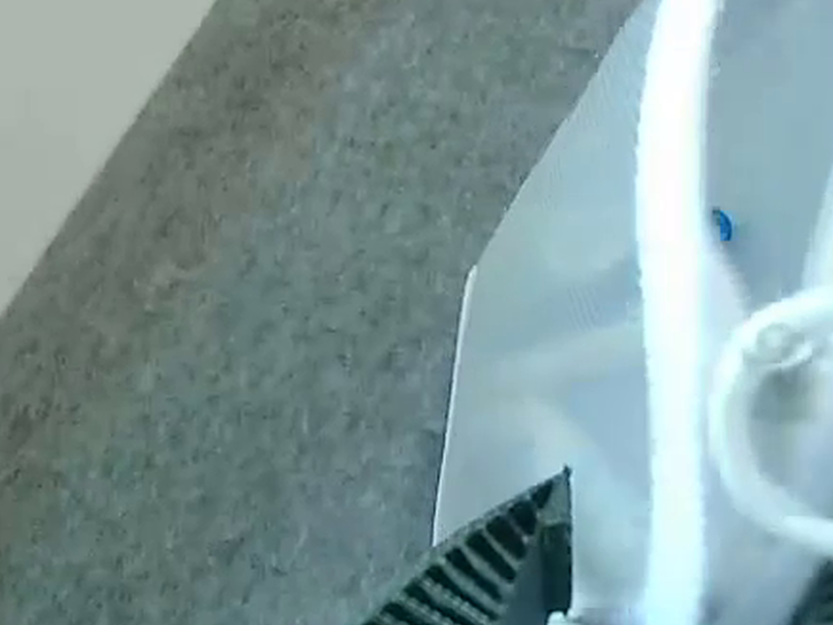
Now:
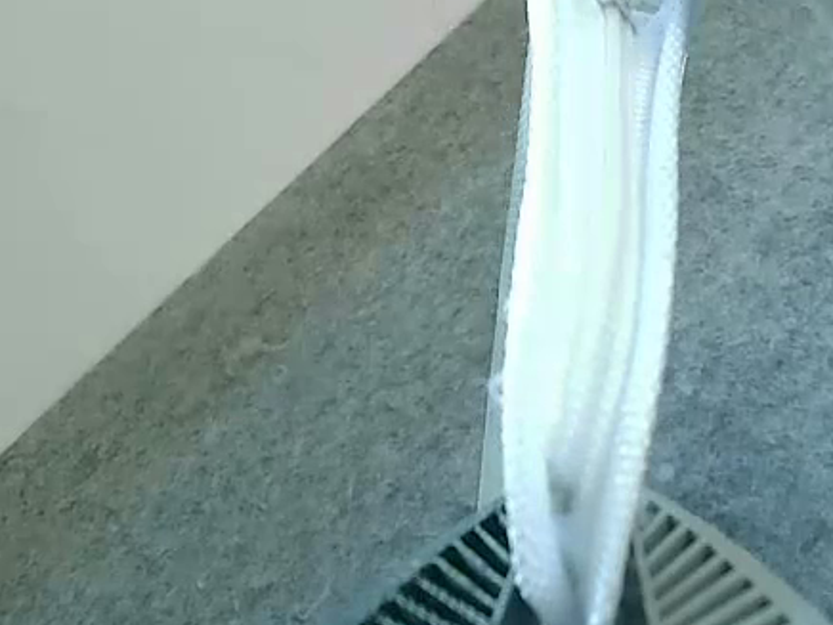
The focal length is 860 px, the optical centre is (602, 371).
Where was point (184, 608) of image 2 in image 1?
[159, 570]
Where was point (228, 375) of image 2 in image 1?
[148, 311]
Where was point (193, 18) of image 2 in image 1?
out of view
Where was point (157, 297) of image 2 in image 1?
[51, 227]
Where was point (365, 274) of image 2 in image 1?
[274, 174]
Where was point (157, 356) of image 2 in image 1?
[67, 296]
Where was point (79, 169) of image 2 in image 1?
out of view
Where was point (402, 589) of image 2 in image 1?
on the gripper
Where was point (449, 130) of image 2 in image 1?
out of view
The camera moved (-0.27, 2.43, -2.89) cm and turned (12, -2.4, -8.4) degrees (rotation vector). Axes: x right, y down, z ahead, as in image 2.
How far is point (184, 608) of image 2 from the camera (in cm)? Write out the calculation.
Match in image 1: (159, 570)
Lens distortion: small
With the camera's turn undone = (159, 570) rotated by (-12, 2.4, 8.4) degrees = (138, 695)
Disparity in y = 695 − 608 = 87 px
Pixels from centre = 695 − 371 = 324 px
Depth = (focal length × move down − pixels from centre × move ahead) / disparity = (860 × 2.43 − 324 × (-2.89)) / 87 = (2089.8 − (-936.36)) / 87 = 3026.16 / 87 = 34.8 cm
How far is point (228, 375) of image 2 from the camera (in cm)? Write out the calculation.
Match in image 1: (148, 311)
Lens distortion: small
With the camera's turn undone = (148, 311) rotated by (-12, 2.4, 8.4) degrees = (193, 429)
Disparity in y = 429 − 375 = 54 px
Pixels from centre = 429 − 371 = 58 px
Depth = (focal length × move down − pixels from centre × move ahead) / disparity = (860 × 2.43 − 58 × (-2.89)) / 54 = (2089.8 − (-167.62)) / 54 = 2257.42 / 54 = 41.8 cm
